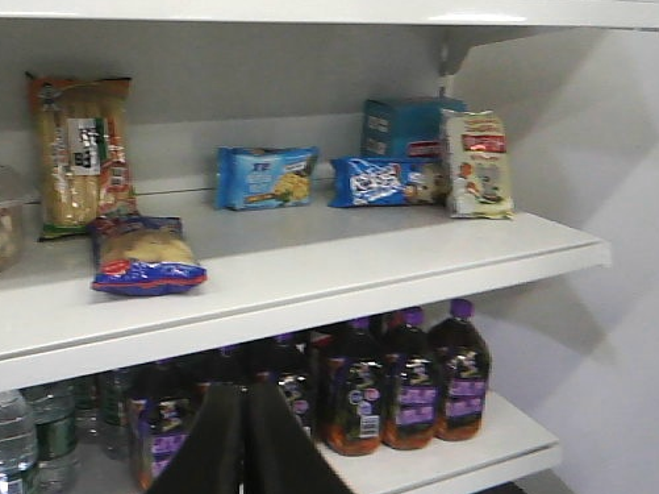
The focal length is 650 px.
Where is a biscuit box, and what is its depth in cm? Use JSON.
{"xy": [403, 125], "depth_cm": 99.6}
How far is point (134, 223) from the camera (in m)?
0.787
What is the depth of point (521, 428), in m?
0.988
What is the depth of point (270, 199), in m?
0.956
